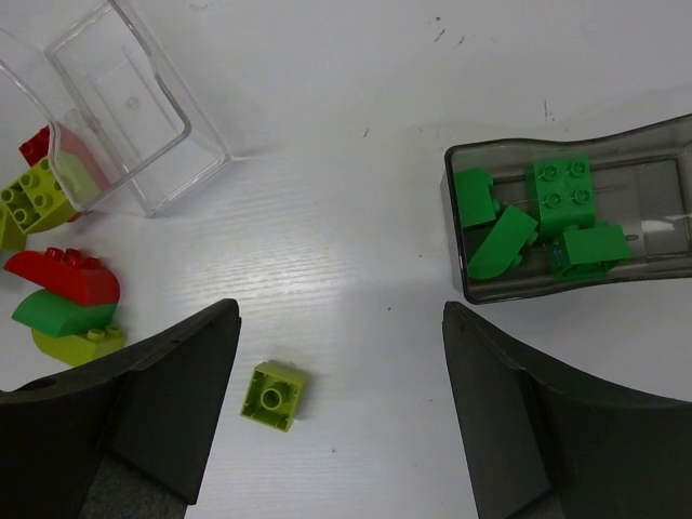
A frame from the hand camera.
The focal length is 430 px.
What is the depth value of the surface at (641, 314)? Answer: 261 mm
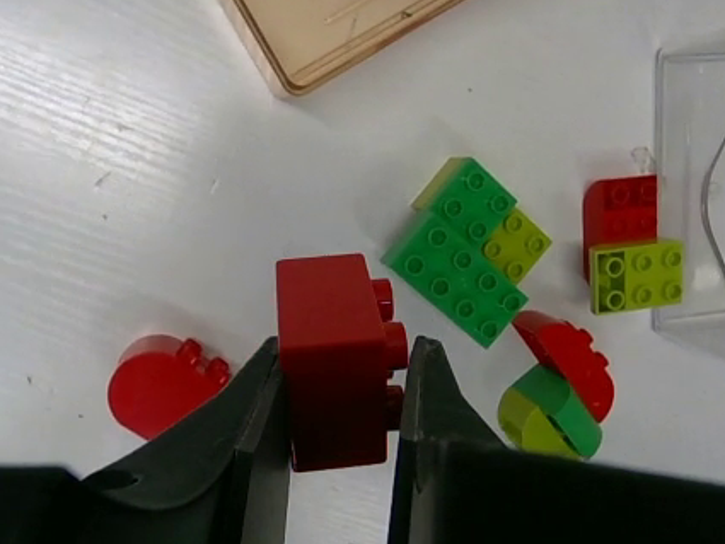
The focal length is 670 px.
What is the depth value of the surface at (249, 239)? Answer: 319 mm
